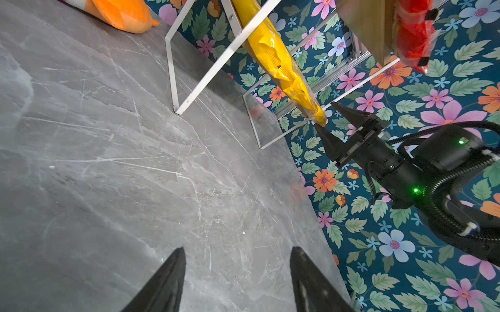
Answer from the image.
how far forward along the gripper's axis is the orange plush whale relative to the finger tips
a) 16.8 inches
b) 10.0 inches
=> b)
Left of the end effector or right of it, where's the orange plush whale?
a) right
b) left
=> b)
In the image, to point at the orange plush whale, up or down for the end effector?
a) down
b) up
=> b)
